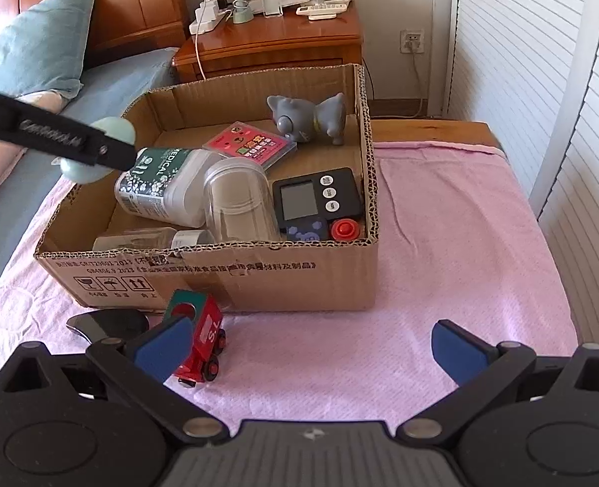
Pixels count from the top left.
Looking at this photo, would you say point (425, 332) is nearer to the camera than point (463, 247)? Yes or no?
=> yes
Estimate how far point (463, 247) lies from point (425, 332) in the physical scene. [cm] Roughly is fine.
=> 8 cm
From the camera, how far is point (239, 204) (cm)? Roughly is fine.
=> 27 cm
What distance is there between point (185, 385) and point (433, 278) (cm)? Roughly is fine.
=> 19 cm
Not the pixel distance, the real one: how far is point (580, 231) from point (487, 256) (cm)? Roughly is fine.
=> 32 cm
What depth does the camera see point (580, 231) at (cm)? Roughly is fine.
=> 44 cm
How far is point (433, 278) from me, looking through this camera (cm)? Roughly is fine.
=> 27 cm
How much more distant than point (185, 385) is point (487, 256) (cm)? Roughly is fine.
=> 4 cm
